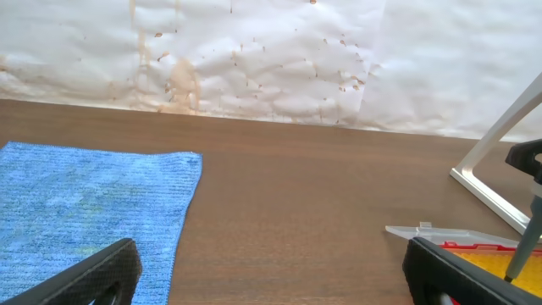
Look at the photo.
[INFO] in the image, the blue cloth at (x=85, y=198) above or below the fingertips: above
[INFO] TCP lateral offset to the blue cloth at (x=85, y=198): 237 mm left
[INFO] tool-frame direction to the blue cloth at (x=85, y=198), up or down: down
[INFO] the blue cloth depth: 340 mm
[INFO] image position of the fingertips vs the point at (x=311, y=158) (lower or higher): lower
